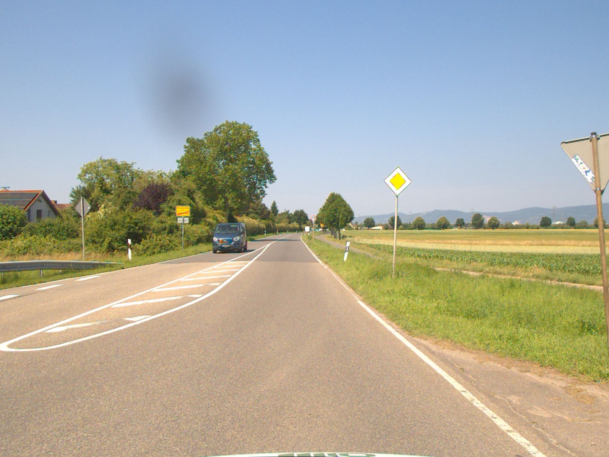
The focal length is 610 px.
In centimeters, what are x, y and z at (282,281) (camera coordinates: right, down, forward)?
(-64, 149, 1820)

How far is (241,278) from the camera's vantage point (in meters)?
18.8

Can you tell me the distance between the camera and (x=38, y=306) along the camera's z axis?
12841 millimetres

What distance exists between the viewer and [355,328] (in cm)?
960

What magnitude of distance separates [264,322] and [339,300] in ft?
12.3

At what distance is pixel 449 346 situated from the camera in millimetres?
8187

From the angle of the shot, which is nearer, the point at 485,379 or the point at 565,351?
the point at 485,379

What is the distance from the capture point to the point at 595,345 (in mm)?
8477

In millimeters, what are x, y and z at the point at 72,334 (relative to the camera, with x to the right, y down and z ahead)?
(-3397, 1478, 8935)

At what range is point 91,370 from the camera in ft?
21.9

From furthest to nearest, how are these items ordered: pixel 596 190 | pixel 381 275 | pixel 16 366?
pixel 381 275 → pixel 596 190 → pixel 16 366

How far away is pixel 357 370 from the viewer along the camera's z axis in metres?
6.80

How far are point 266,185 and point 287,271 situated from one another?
57243mm

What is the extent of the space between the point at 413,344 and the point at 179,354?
308 cm

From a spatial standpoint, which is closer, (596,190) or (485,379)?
(485,379)

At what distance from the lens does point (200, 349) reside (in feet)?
25.5

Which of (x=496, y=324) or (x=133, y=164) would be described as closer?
(x=496, y=324)

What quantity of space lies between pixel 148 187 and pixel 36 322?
45.4 meters

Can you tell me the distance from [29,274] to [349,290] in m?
11.2

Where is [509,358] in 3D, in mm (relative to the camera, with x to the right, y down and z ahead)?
(2442, 1476, 7387)

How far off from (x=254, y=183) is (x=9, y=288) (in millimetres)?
61869

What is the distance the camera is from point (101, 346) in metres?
7.92

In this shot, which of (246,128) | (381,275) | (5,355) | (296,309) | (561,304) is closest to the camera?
(5,355)
